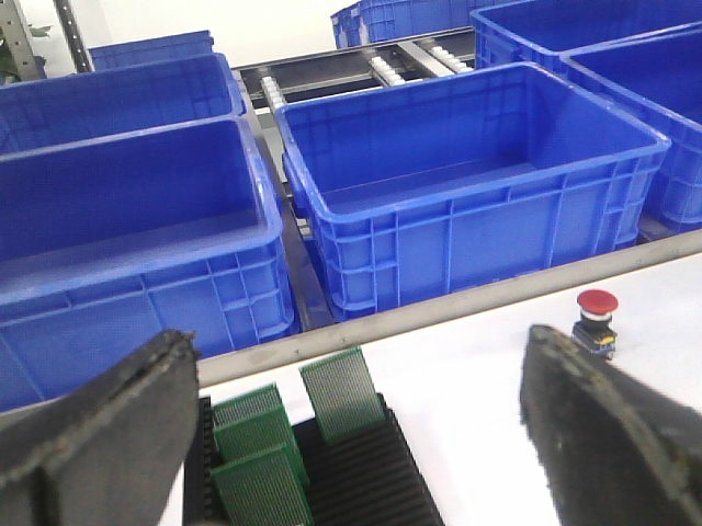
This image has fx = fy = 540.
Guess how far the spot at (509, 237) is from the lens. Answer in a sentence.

It's roughly 64.3 cm from the lens.

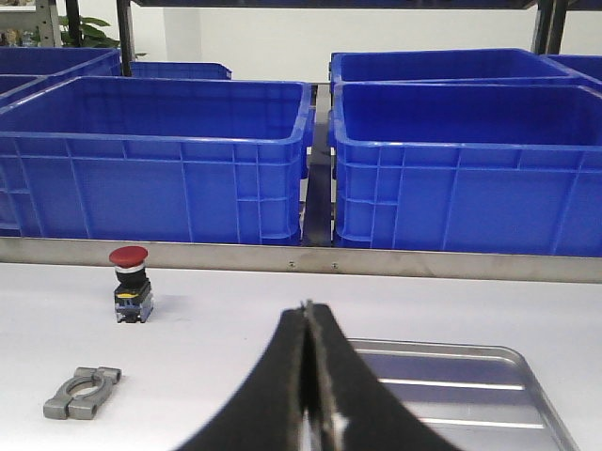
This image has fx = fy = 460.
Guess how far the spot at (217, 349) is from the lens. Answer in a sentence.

It's roughly 45.5 cm from the lens.

